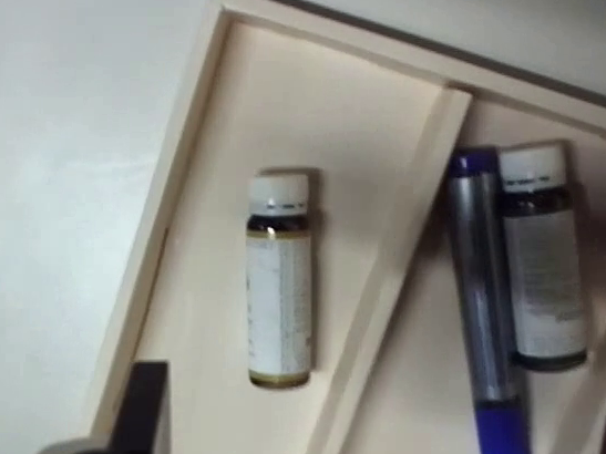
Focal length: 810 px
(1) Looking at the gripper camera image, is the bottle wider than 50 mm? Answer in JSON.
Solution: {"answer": false}
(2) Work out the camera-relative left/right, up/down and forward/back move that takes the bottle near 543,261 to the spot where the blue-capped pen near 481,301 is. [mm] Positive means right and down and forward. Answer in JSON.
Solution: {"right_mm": -19, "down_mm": 14, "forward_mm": 9}
